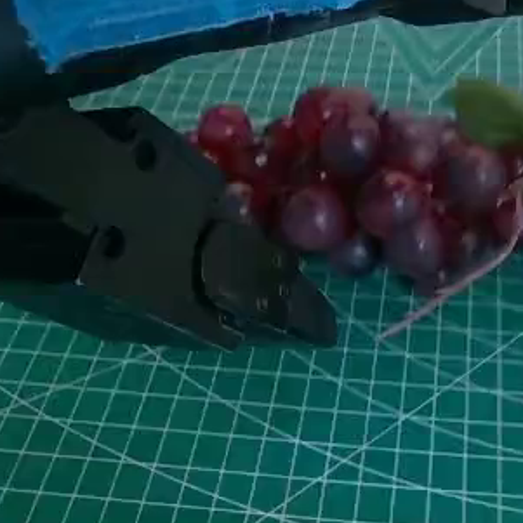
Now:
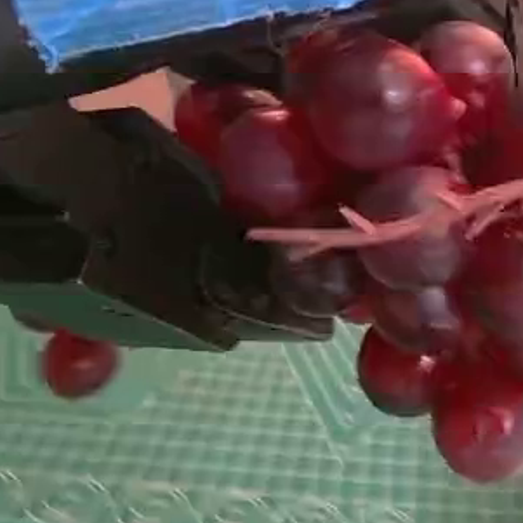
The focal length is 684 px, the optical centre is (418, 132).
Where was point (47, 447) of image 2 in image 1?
[170, 88]
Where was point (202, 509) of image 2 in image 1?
hidden
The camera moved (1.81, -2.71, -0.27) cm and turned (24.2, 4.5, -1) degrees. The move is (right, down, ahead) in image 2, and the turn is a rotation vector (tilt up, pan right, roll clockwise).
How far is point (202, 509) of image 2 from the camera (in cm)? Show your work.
Match in image 1: hidden, so can't triangulate
Estimated depth ≈ 24.8 cm
